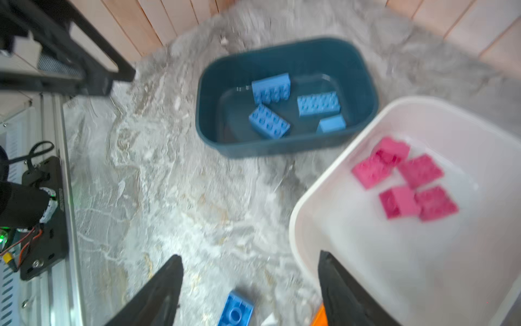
Should the white tub at pixel column 440, row 270 go down or up in the frame in order to reach the pink lego at pixel column 420, row 171?
=> Up
For avoiding the pink lego at pixel column 420, row 171, which lateral direction is correct for the gripper?
=> Left
Where the blue lego at pixel column 268, row 124 is the reference, is the white tub at pixel column 440, row 270 right or left of it in the photo?
=> Right
Say whether the blue lego at pixel column 268, row 124 appears up or down from the white tub at pixel column 440, row 270 in the image.
=> Up
